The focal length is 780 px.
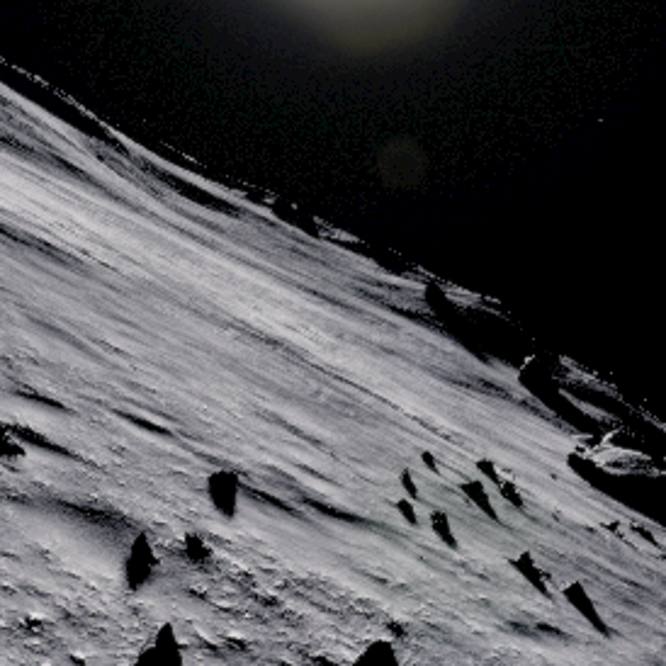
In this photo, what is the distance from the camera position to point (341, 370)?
2256cm

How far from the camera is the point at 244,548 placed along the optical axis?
265 inches

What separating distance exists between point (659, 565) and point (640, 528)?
5332mm

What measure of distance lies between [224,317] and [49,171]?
28986 mm

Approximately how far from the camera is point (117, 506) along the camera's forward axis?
20.7ft

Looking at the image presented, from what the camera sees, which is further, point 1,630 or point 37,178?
point 37,178

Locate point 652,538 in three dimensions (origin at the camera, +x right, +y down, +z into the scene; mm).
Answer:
(9800, 6181, 23550)

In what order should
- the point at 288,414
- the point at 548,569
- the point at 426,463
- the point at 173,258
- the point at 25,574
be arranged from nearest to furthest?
the point at 25,574, the point at 548,569, the point at 288,414, the point at 426,463, the point at 173,258

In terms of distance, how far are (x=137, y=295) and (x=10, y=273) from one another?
14.0ft

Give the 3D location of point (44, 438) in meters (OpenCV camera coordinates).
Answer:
(-2.35, 0.84, 6.89)

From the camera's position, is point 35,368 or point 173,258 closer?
point 35,368

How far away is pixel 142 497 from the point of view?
264 inches

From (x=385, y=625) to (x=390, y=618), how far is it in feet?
0.67

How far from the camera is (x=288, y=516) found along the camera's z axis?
804 centimetres

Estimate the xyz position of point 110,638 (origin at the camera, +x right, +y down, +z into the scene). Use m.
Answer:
(-1.18, 1.64, 4.62)

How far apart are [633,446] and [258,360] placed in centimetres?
2399

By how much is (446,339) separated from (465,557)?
60964 millimetres

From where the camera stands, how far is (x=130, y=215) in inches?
1771

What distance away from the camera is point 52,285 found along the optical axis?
1330cm

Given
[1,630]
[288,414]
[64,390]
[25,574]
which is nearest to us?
[1,630]

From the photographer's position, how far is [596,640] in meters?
9.15

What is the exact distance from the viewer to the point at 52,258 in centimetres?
1582

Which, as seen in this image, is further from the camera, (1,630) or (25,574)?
(25,574)
